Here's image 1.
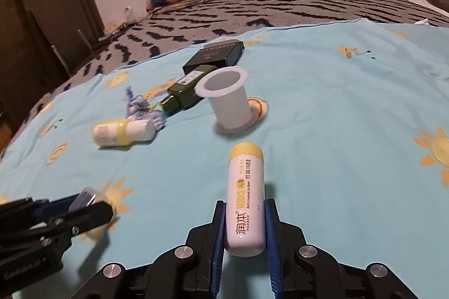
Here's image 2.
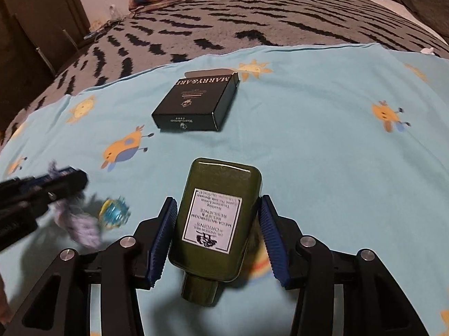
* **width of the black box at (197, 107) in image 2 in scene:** 7.9 centimetres
